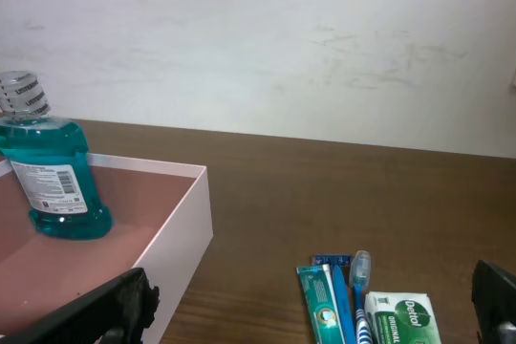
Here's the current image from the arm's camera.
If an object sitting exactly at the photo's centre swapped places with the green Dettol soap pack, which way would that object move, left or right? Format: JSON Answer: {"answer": "right"}
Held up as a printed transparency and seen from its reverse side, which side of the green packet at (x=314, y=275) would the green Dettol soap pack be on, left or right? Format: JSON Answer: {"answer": "left"}
